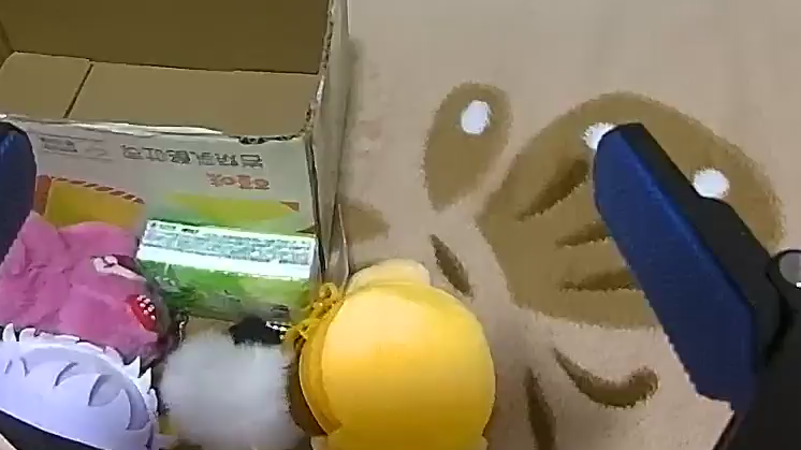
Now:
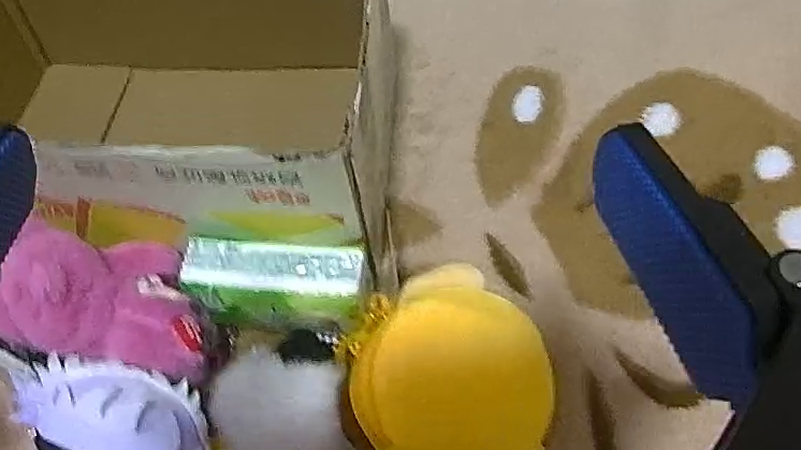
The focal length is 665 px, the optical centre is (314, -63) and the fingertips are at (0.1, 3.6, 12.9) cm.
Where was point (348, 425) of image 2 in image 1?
[296, 408]
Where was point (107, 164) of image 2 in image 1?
[74, 140]
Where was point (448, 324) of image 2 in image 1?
[397, 314]
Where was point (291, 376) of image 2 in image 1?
[242, 358]
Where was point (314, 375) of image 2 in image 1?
[264, 358]
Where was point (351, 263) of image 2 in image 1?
[304, 251]
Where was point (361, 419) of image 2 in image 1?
[309, 400]
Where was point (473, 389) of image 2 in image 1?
[420, 376]
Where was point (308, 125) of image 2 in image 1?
[271, 112]
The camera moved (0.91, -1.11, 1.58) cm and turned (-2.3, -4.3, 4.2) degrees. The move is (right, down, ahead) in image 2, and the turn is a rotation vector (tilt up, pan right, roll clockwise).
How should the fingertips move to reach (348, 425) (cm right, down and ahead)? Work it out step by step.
Match in image 1: (296, 408)
Lens distortion: too large to triangulate
Estimated depth ~ 19.7 cm
Right of the camera ~ 1.2 cm
Down from the camera ~ 18.1 cm
Offset = (right, down, depth) - fingertips = (1.2, 18.1, 19.7) - (0.1, 3.6, 12.9) = (1.1, 14.5, 6.8) cm
Between the fingers? no
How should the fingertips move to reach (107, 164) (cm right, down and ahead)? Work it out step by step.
Match in image 1: (74, 140)
Lens distortion: large, but it mostly cancels out here
With the camera's turn undone = (74, 140) rotated by (2.3, 4.3, -4.2) degrees = (145, 122)
Parallax in y = 122 - 164 = -42 px
Pixels from centre = 122 - (-63) = 185 px
Depth = (focal length * move down - pixels from centre * move ahead) / parallax = (665 * (-1.11) - 185 * 1.58) / (-42) = (-738.15 - 292.3) / (-42) = -1030.45 / (-42) = 24.5 cm
Right of the camera ~ -8.3 cm
Down from the camera ~ 9.1 cm
Offset = (right, down, depth) - fingertips = (-8.3, 9.1, 24.5) - (0.1, 3.6, 12.9) = (-8.4, 5.5, 11.6) cm
Between the fingers? no
